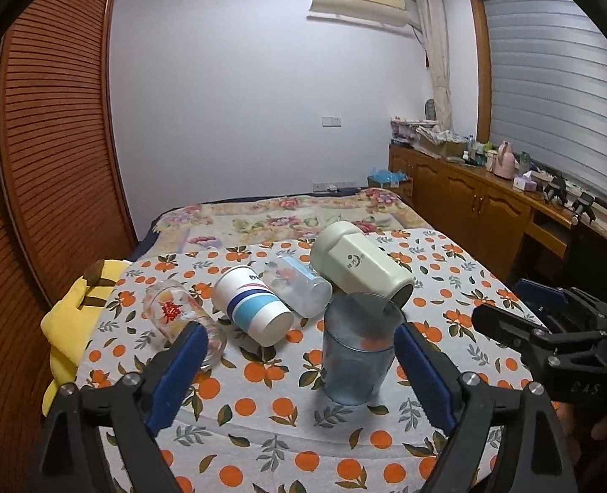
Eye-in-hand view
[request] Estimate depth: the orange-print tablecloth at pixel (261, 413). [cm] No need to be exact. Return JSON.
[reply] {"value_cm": 21}
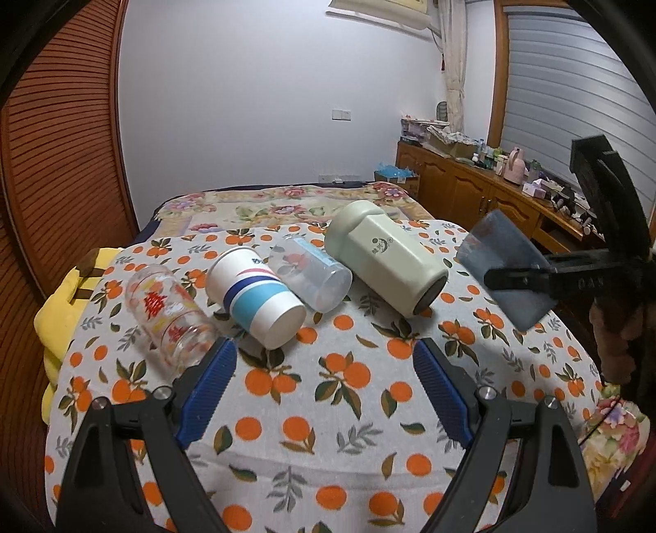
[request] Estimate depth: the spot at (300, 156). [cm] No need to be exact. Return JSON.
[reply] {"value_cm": 203}
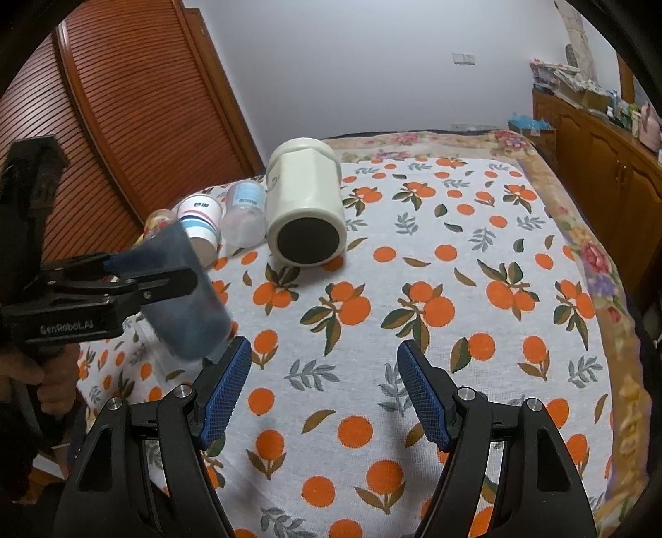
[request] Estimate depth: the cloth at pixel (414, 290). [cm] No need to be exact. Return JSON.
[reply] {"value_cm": 19}
